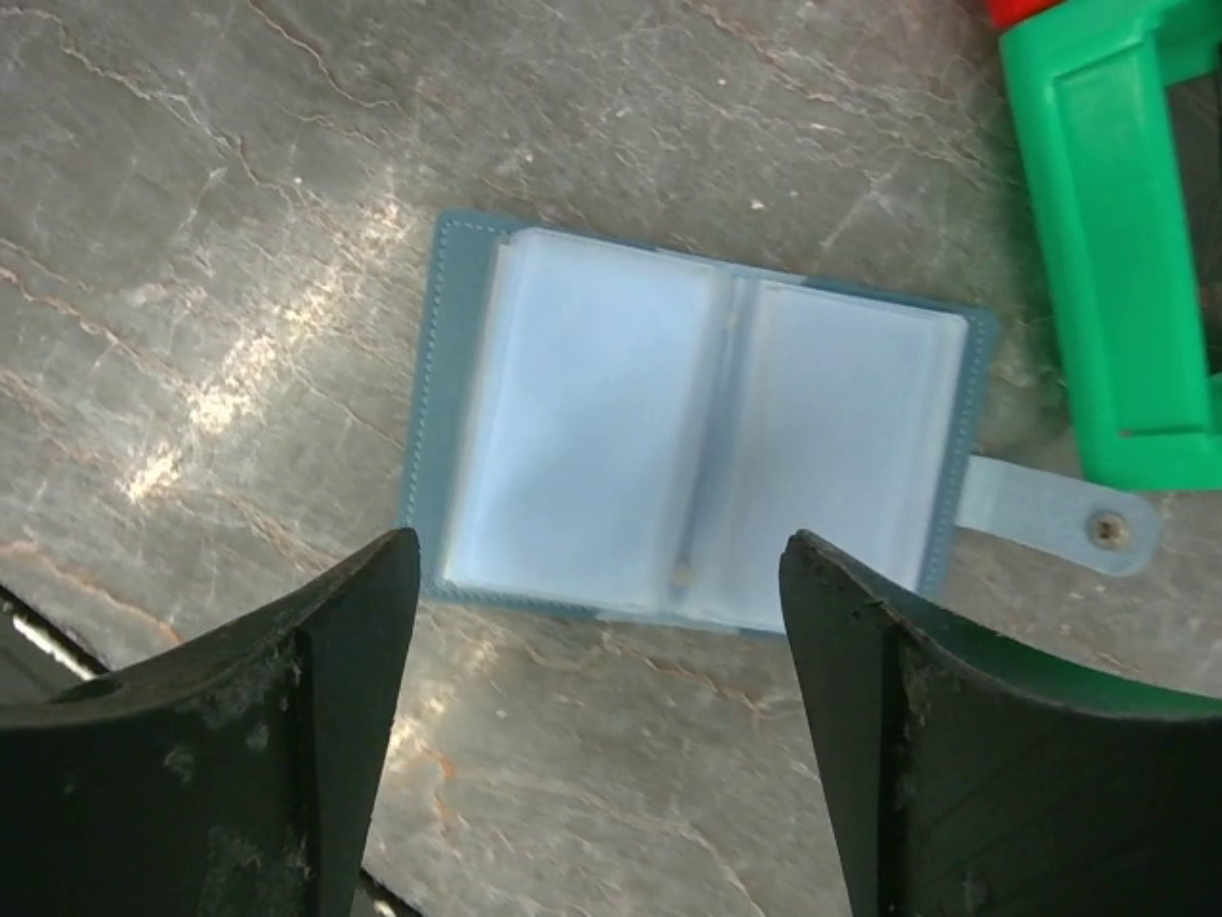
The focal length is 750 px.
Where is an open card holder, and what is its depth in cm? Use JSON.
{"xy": [697, 449], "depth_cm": 20.4}
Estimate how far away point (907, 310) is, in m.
0.204
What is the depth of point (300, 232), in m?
0.196
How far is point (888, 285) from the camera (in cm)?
21.4
